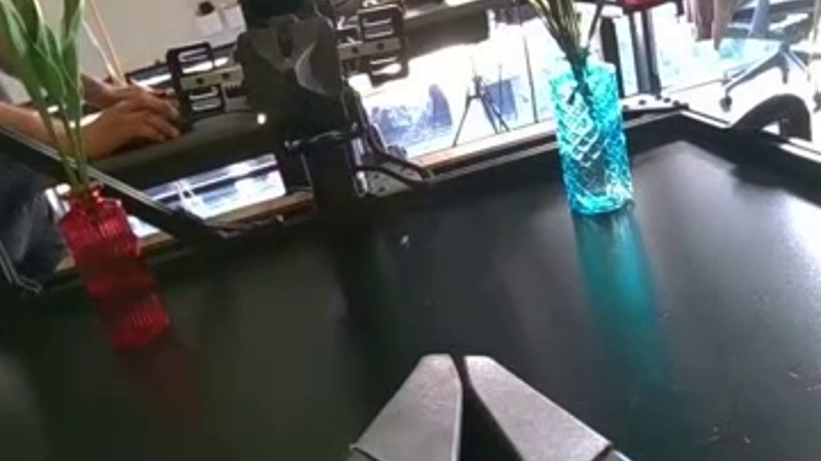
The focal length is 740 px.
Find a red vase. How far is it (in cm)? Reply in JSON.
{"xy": [99, 236], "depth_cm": 59.4}
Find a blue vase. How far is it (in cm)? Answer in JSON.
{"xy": [584, 110], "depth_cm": 59.8}
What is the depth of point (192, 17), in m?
3.099
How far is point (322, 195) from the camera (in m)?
0.757
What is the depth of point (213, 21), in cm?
314.0
